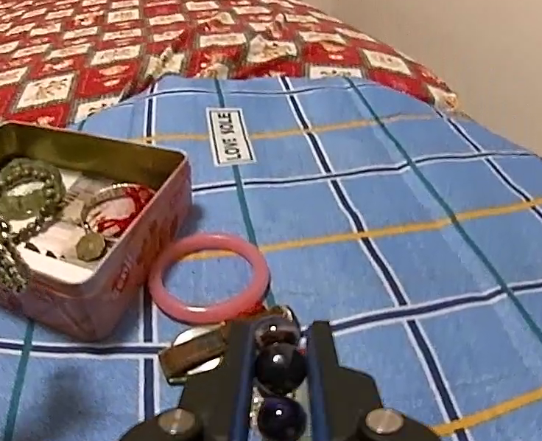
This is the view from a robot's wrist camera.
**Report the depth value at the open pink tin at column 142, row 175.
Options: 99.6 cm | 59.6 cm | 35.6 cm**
35.6 cm

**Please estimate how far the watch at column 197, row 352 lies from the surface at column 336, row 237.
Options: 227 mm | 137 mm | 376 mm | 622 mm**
137 mm

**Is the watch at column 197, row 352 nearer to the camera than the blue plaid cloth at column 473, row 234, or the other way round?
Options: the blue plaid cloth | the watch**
the watch

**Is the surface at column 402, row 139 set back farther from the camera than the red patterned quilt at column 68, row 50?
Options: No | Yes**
No

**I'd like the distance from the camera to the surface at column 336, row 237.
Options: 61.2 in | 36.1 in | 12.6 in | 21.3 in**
12.6 in

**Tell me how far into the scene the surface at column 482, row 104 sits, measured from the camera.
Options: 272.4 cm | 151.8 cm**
151.8 cm

